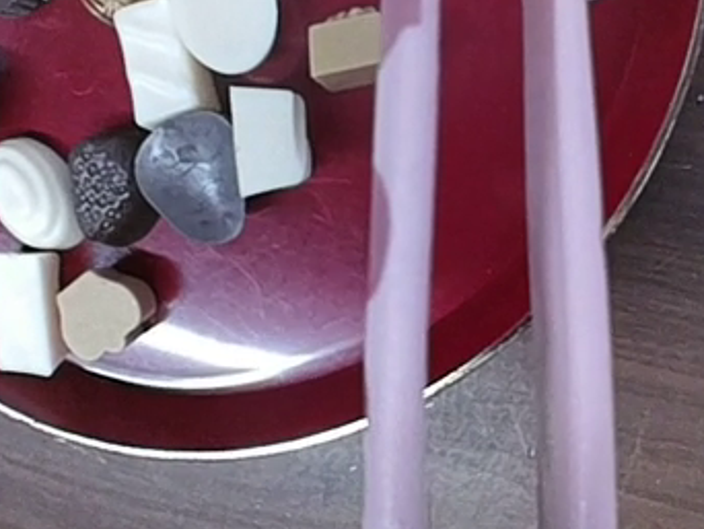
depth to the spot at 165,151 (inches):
6.9
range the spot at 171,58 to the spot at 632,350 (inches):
6.0
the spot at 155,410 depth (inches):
7.9
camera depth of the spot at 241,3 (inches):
6.6
